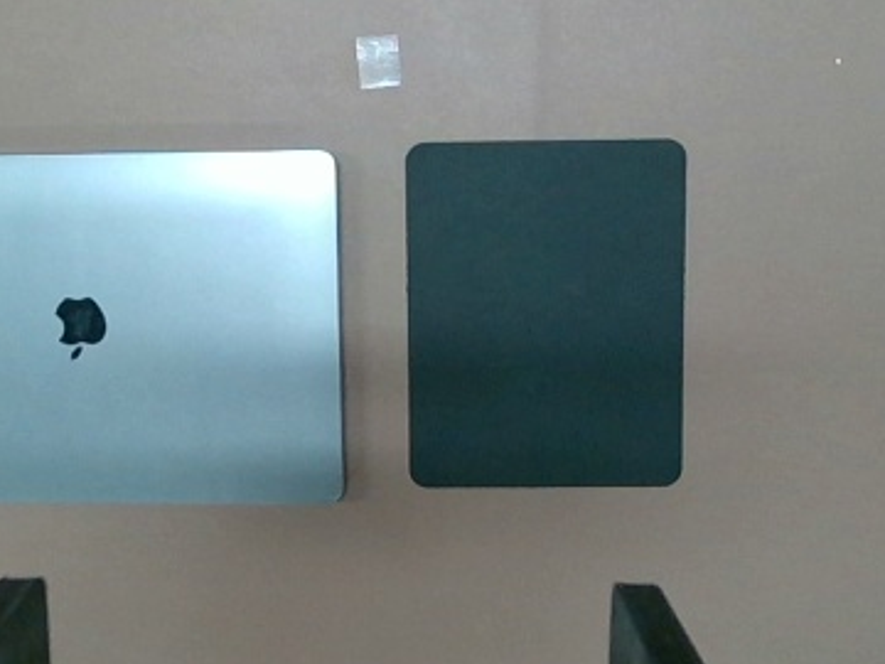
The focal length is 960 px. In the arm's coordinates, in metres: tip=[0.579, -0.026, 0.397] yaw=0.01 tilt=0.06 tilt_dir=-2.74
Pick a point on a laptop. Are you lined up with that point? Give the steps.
Laptop: pixel (87, 328)
Where the gripper would land: (410, 274)
Gap right in the picture ≈ -0.192 m
Gap up in the picture ≈ -0.028 m
Picture right, in the arm's axes = (cos(yaw), sin(yaw)) = (cos(0.01), sin(0.01)) = (1.000, 0.010)
Picture up, in the arm's axes = (-sin(yaw), cos(yaw)) = (-0.010, 1.000)
Move = gap right × picture right + gap up × picture up = -0.192 × (1.000, 0.010) + (-0.028) × (-0.010, 1.000) = (-0.192, -0.030) m
New position = tip + move = (0.579, -0.026) + (-0.192, -0.030) = (0.387, -0.056) m
Distance to move = √((-0.192)² + (-0.030)²) = 0.194 m
Lined up (within 0.02 m)? 0.194 ≥ 0.02, so no
